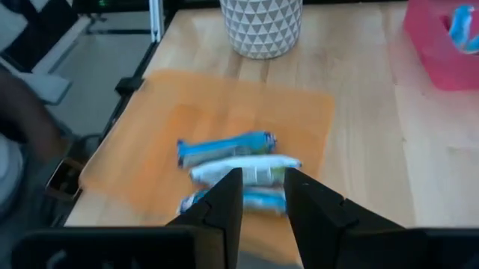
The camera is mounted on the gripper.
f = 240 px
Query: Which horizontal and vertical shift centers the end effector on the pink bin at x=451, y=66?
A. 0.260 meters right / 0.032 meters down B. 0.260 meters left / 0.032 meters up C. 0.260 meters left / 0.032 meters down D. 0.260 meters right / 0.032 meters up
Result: D
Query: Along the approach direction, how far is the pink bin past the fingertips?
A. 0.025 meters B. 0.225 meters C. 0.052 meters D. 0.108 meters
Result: B
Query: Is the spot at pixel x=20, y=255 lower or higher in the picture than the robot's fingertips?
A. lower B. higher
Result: A
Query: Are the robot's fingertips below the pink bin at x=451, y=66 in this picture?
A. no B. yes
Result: B
